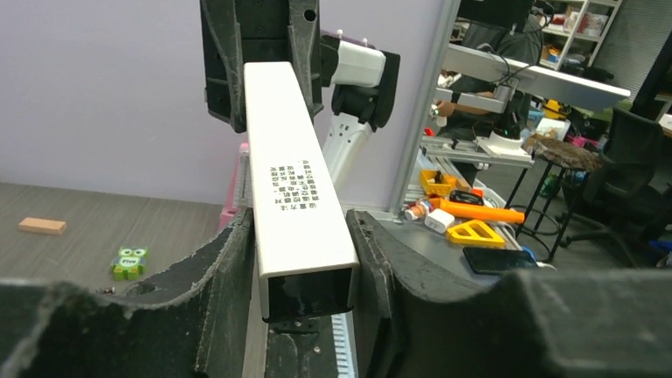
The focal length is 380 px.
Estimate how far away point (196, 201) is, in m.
0.899
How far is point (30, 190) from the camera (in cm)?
83.7
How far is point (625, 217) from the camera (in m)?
2.414
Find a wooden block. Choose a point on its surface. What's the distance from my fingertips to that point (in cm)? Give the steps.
Where the fingertips would meet: at (306, 215), depth ≈ 14.9 cm
Wooden block: at (38, 225), depth ≈ 72.0 cm
Ahead = object depth − fingertip depth = 72.0 − 14.9 = 57.1 cm
Right of the fingertips ≈ -53.0 cm
Down from the fingertips ≈ 9.0 cm
Distance = √(ahead² + right² + down²) = √(57.1² + (-53.0)² + 9.0²) = 78.4 cm
